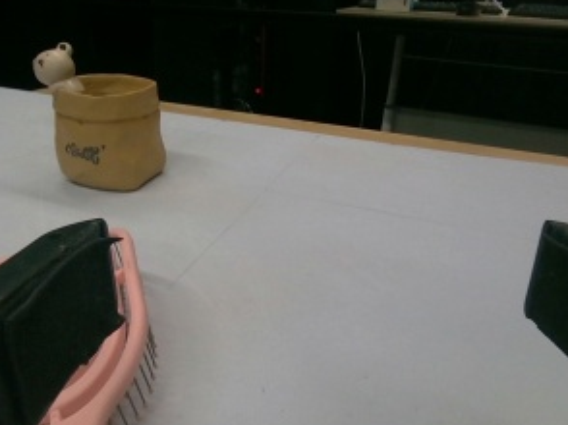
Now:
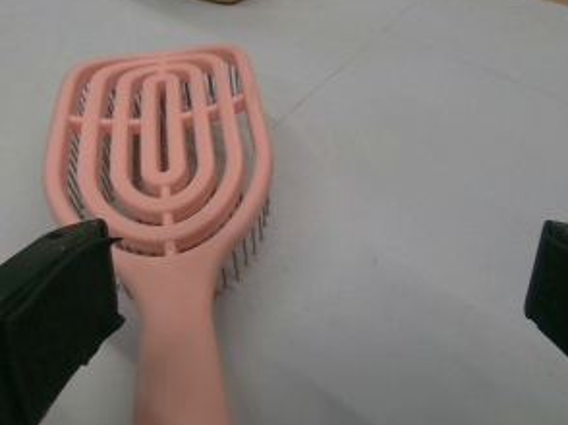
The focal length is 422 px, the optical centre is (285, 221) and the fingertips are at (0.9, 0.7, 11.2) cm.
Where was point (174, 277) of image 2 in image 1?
out of view
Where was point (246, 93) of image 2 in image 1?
[125, 267]
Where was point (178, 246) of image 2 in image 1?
[63, 412]
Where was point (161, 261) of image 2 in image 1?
out of view
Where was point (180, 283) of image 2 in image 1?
out of view
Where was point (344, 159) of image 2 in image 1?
[234, 303]
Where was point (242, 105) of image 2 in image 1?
[122, 278]
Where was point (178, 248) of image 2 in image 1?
[63, 414]
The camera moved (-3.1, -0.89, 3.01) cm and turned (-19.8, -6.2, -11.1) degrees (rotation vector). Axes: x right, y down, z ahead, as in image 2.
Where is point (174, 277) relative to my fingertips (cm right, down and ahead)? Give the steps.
Same point in image 1: out of view, so can't triangulate
Estimated depth ≈ 11.9 cm
Right of the camera = (x − centre x) × depth ÷ focal length = (174 − 285) × 11.9 ÷ 422 = -3.1 cm
Down from the camera = (y − centre y) × depth ÷ focal length = (277 − 221) × 11.9 ÷ 422 = 1.6 cm
Offset = (right, down, depth) − fingertips = (-3.1, 1.6, 11.9) − (0.9, 0.7, 11.2) = (-4.0, 0.9, 0.7) cm
Would closing now pinch that exact spot? maybe
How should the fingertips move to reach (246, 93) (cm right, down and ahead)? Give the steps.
Same point in image 1: (125, 267)
Lens distortion: small
Without the rotation = (125, 267) rotated by (19.8, 6.2, 11.1) degrees = (179, 93)
Parallax in x = 179 − 246 = -67 px
Pixels from centre = 179 − 285 = -106 px
Depth = (focal length × move right − pixels from centre × move ahead) ÷ parallax = (422 × (-3.1) − (-106) × 3.01) ÷ (-67) = (-1308.2 − (-319.06)) ÷ (-67) = -989.14 ÷ (-67) = 14.8 cm
Right of the camera = (x − centre x) × depth ÷ focal length = (246 − 285) × 14.8 ÷ 422 = -1.4 cm
Down from the camera = (y − centre y) × depth ÷ focal length = (93 − 221) × 14.8 ÷ 422 = -4.5 cm
Offset = (right, down, depth) − fingertips = (-1.4, -4.5, 14.8) − (0.9, 0.7, 11.2) = (-2.3, -5.2, 3.6) cm
Would closing now pinch that exact spot? no
